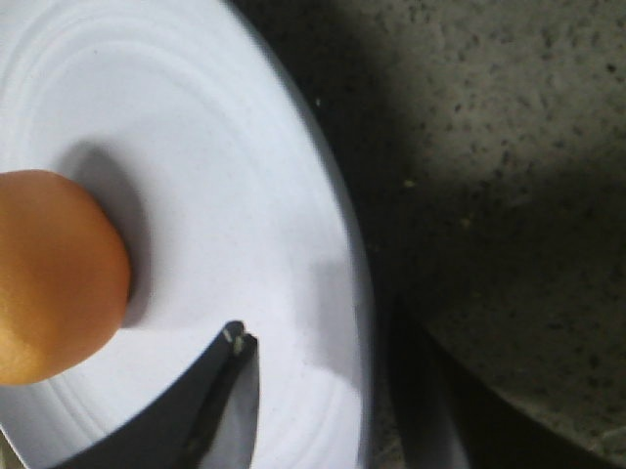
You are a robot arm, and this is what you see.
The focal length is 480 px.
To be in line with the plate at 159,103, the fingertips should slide 51 mm left.
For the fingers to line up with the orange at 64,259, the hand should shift 79 mm left.
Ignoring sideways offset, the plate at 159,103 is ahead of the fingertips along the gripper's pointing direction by 58 mm.
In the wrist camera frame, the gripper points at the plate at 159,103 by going up.
